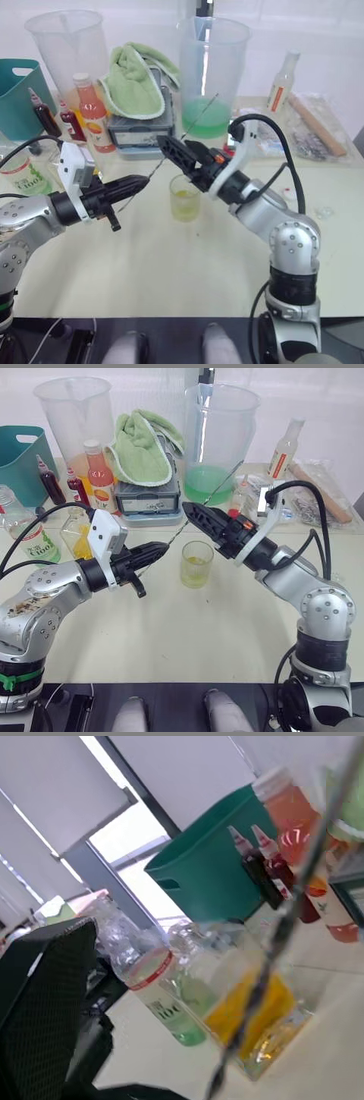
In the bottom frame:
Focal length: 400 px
Question: What's the depth to the surface at [316, 891]?
(A) 41.1 cm
(B) 20.6 cm
Answer: A

Question: Give me the range from the camera to the surface at [257, 1033].
(A) 9.7 cm
(B) 68.9 cm
(C) 18.7 cm
(D) 35.9 cm
Answer: D

Question: What's the as-the-crow-flies distance from the surface at [118, 760] to the surface at [340, 987]?
(A) 234.5 cm
(B) 119.0 cm
(C) 60.4 cm
(D) 30.6 cm
Answer: B

